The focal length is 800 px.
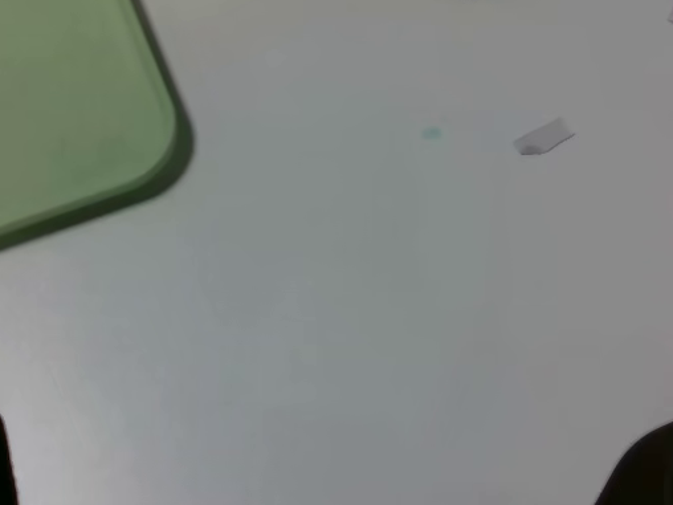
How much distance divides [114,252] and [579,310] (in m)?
0.209

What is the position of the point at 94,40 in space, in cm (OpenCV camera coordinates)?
(-12.2, -10.7, 40.4)

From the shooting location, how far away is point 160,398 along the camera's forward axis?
0.338m

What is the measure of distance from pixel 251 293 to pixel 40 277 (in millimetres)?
95

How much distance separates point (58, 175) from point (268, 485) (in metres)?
0.172

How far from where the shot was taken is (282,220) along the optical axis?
372 mm

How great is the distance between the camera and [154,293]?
1.168ft

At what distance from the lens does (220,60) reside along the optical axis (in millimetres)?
405

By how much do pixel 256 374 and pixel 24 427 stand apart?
3.86 inches

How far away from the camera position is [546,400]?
345mm

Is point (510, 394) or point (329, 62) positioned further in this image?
point (329, 62)

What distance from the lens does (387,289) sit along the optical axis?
36.1 centimetres

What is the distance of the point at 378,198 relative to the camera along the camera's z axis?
37.9 centimetres

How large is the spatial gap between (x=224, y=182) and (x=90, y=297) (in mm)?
81

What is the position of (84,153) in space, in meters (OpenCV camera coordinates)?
(-0.120, -0.047, 0.379)

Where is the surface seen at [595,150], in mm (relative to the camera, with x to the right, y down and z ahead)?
(123, -49, 393)

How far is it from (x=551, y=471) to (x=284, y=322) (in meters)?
0.126

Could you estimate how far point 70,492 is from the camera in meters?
0.322

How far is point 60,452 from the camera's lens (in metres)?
0.328

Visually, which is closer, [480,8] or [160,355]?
[160,355]

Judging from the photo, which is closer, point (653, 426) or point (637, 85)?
point (653, 426)
